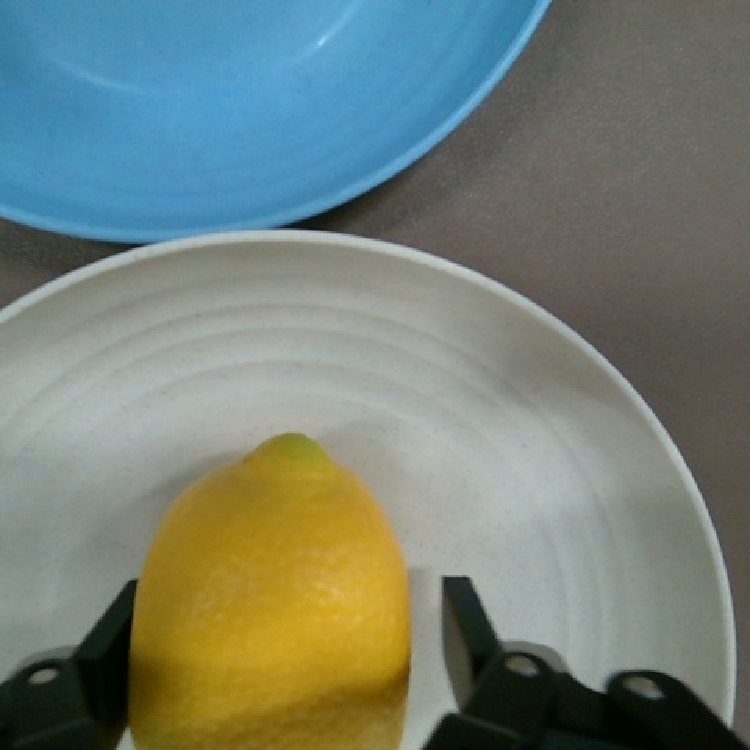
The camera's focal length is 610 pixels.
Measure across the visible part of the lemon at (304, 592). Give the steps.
Real size ~ 5.6 cm
Edge pixels: (136, 592), (408, 592)
Apparent size = 408 - 136 = 272 px
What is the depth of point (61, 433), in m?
0.146
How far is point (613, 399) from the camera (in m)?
0.138
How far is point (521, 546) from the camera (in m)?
0.160
